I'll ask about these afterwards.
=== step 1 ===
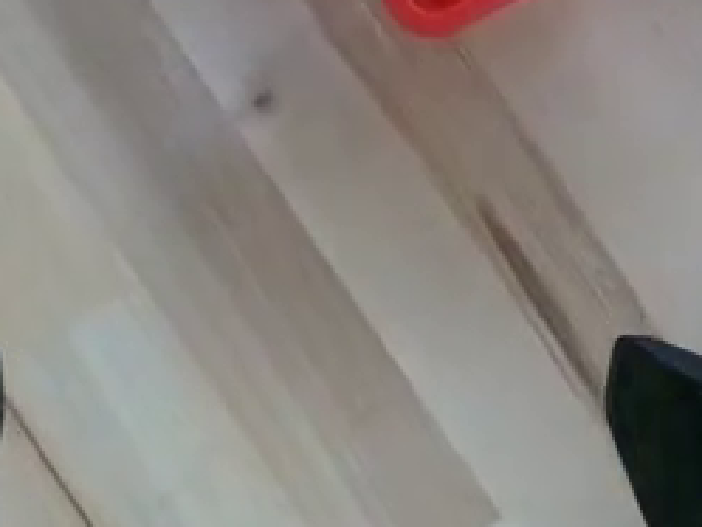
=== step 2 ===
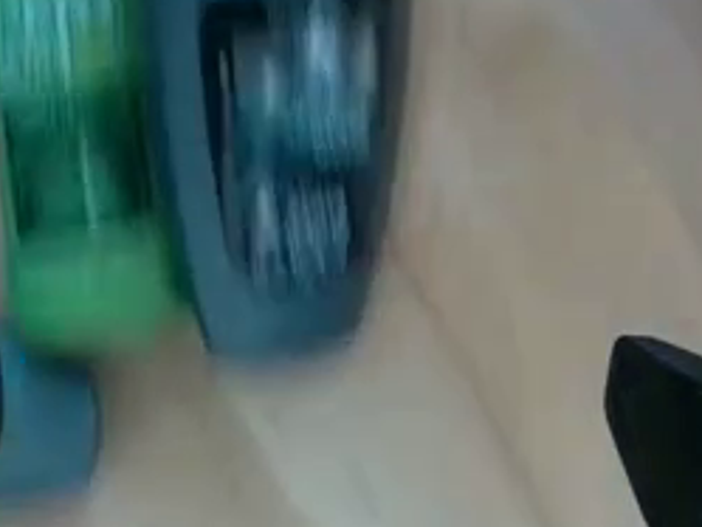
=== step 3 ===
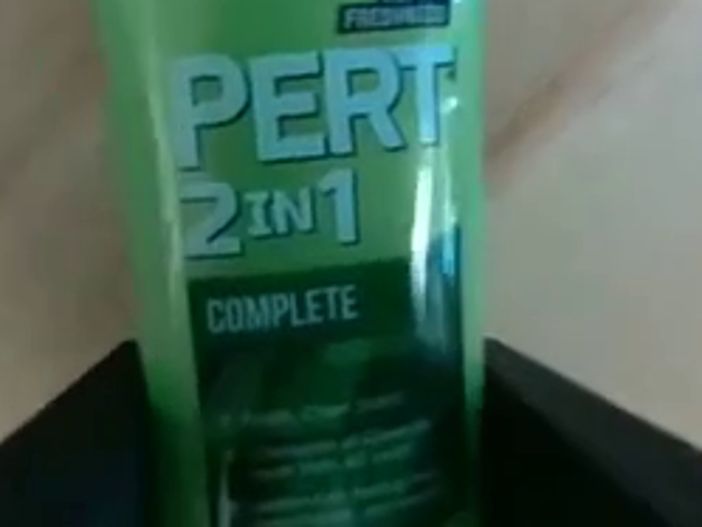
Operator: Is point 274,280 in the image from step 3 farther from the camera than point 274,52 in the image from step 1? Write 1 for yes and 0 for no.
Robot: 0
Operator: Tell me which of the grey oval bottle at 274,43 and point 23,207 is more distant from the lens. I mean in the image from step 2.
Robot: point 23,207
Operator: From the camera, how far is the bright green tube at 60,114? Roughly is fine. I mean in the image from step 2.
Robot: about 16 cm
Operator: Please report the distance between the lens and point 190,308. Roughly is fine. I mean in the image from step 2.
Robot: about 16 cm
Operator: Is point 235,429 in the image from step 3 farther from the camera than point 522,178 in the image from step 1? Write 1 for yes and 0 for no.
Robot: 0
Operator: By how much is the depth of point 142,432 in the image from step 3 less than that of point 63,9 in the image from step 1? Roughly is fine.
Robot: 14 cm
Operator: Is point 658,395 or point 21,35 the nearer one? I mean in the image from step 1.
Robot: point 658,395
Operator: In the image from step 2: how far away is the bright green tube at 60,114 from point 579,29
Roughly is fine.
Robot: about 9 cm
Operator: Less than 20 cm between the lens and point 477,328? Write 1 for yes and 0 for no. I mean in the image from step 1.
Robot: 0
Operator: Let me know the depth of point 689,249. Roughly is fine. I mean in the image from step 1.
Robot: about 23 cm
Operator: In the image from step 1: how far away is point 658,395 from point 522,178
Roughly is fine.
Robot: about 13 cm
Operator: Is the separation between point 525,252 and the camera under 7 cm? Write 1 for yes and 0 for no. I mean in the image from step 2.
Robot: 0
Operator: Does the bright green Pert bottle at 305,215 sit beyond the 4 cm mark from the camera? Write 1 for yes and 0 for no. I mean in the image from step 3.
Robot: 1
